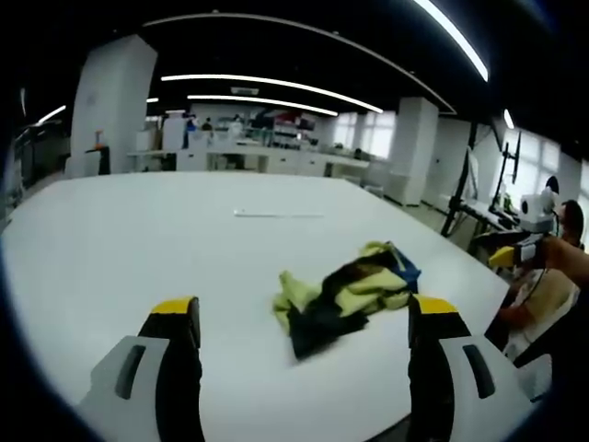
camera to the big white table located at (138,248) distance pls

Around 30.9 centimeters.

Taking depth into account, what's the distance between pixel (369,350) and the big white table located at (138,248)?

Around 47.3 centimeters.

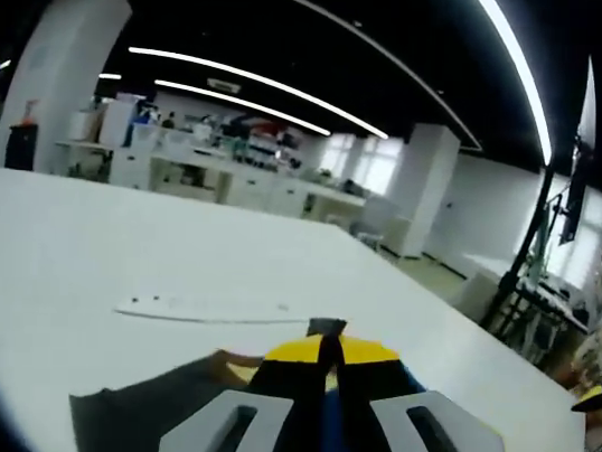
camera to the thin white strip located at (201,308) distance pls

Around 29.6 centimeters.

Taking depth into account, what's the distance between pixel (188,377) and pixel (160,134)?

Around 215.3 centimeters.

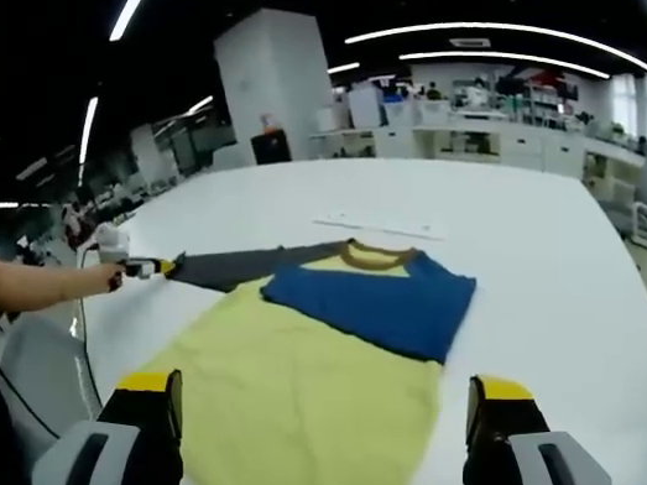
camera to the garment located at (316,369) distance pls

Around 26.3 centimeters.

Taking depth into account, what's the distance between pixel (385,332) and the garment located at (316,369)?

Around 9.0 centimeters.

